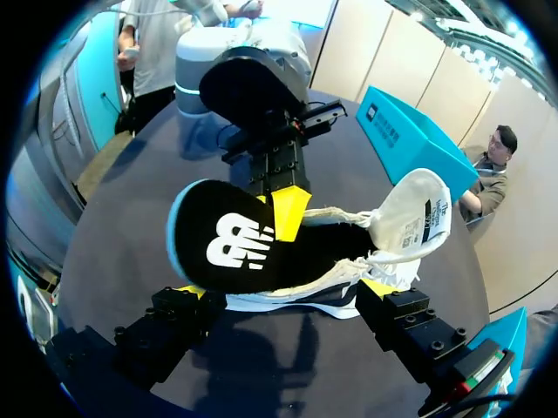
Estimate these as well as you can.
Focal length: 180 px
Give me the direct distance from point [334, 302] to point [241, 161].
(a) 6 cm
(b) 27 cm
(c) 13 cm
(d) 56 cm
(b) 27 cm
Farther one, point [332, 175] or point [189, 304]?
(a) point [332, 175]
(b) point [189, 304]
(a) point [332, 175]
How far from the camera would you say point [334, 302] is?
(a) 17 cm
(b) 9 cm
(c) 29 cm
(a) 17 cm
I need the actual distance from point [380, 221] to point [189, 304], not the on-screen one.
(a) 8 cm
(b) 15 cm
(b) 15 cm
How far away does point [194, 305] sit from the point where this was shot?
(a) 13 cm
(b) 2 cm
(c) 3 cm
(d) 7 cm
(d) 7 cm
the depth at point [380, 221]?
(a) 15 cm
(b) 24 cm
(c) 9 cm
(a) 15 cm
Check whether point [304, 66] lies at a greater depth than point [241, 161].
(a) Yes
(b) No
(b) No
